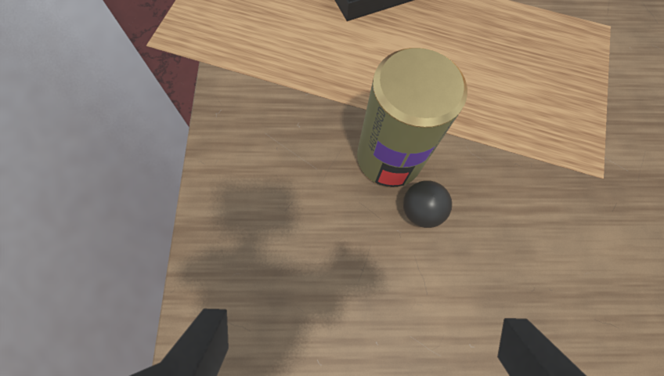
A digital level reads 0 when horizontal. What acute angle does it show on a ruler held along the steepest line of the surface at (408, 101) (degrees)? 0
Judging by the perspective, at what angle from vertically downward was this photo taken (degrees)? 21
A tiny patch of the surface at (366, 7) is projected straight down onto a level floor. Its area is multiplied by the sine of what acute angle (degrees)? 0
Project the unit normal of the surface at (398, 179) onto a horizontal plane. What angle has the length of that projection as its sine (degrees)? 90
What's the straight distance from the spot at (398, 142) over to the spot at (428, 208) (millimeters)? 71
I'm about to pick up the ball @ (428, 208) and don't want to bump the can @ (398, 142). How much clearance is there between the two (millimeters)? 7
